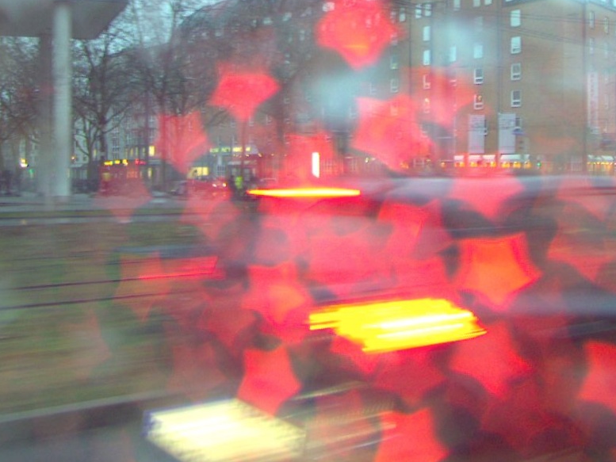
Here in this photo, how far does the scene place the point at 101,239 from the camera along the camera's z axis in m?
16.1

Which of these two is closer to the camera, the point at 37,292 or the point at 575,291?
the point at 575,291

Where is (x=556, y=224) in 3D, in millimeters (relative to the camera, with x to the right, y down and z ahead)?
(950, -33, 3286)

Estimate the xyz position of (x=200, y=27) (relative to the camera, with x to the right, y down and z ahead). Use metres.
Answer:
(-6.13, -11.14, 43.54)

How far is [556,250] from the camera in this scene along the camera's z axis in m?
3.20

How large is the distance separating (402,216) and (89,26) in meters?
46.8

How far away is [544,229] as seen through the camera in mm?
3279

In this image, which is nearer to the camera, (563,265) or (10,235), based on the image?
(563,265)

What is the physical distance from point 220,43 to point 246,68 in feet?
8.44

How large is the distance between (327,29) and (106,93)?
2679 centimetres

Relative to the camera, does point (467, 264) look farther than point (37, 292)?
No

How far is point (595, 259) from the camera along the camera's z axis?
3.53 meters

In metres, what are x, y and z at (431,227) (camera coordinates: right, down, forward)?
(0.42, -0.02, 2.86)

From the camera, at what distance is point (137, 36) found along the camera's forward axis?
56.2 meters

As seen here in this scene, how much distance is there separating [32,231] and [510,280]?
1583cm

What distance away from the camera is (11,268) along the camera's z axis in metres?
11.8

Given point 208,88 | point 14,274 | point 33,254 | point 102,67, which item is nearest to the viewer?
point 14,274

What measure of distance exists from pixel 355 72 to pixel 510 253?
4.86m

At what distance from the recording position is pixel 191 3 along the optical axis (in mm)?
48393

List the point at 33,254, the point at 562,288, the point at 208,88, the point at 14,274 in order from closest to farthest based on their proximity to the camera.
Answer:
the point at 562,288, the point at 14,274, the point at 33,254, the point at 208,88

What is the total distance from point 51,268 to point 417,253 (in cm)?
1016

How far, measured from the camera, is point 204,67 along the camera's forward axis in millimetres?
44516

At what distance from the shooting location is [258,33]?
40669 mm
